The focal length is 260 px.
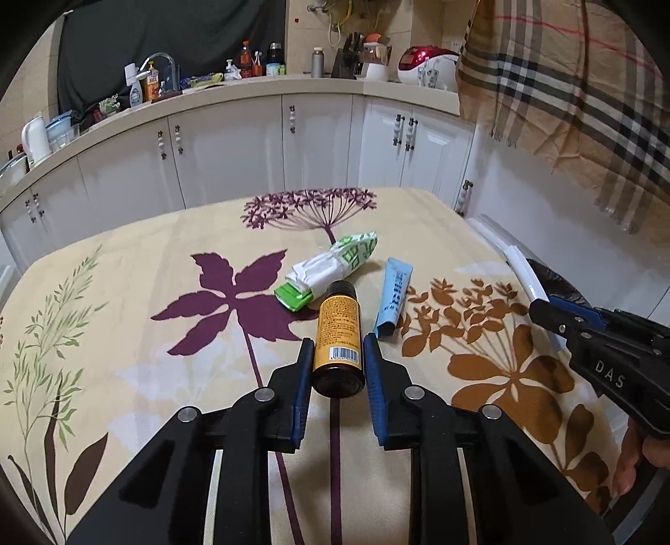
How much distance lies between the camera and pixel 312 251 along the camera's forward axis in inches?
9.25

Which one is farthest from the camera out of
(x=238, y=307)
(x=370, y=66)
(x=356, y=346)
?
(x=370, y=66)

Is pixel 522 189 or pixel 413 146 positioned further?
pixel 413 146

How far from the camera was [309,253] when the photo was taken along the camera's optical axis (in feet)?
0.763

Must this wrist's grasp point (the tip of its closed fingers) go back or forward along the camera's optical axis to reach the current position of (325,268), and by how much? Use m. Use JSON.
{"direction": "forward", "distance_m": 0.052}

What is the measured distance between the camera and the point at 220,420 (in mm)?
68

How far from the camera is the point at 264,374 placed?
0.477 ft

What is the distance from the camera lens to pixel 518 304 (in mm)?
192

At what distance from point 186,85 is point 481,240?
1.529 meters

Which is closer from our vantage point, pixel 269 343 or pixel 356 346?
pixel 356 346

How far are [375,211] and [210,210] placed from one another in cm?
20.7

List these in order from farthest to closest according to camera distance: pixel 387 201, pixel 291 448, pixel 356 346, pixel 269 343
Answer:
pixel 387 201
pixel 269 343
pixel 356 346
pixel 291 448

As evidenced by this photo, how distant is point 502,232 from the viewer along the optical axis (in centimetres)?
53.2

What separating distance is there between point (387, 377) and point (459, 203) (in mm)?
661

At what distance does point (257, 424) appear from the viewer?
6.5cm

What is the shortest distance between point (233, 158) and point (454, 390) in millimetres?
1019

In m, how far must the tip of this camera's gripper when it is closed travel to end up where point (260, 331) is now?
0.065

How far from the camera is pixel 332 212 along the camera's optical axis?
0.937ft

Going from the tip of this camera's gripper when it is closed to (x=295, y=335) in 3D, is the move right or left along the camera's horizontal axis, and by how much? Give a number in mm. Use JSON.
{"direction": "left", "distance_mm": 29}

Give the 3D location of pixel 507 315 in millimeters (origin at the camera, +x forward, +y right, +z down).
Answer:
(184, 144, 29)

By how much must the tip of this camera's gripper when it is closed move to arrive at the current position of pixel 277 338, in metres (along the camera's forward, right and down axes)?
(0.035, -0.041, 0.003)

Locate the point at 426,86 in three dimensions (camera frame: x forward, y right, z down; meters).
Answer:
(0.692, 0.320, -0.707)

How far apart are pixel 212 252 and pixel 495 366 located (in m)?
0.263

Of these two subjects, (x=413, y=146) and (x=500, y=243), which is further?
(x=413, y=146)

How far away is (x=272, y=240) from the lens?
24.5 cm

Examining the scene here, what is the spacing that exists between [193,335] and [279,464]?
107mm

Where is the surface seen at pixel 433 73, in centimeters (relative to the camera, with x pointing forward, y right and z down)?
(65.2, 34.1, -75.1)
